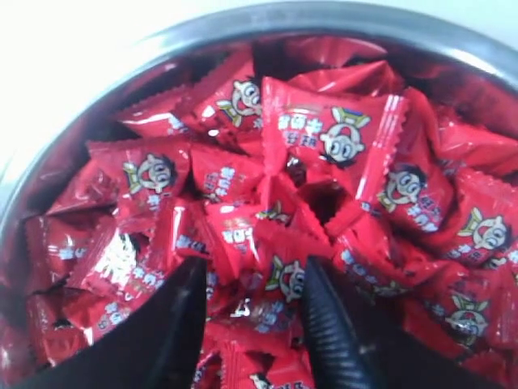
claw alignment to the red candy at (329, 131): right: 20 millimeters / up: 45 millimeters
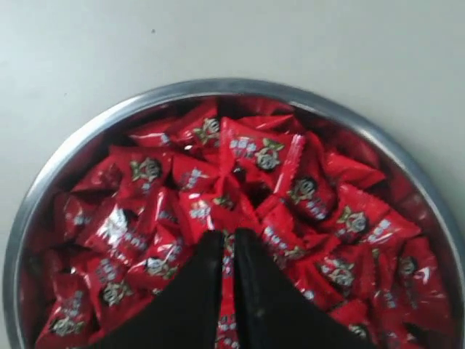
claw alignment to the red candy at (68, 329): left: 87 millimeters / down: 82 millimeters
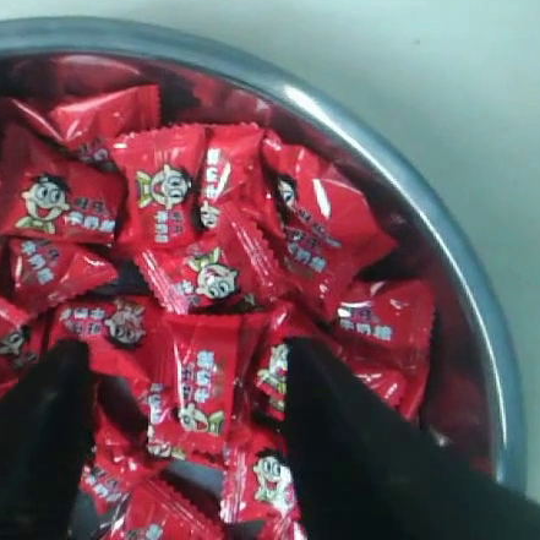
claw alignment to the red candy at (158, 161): left: 8 millimeters / up: 29 millimeters
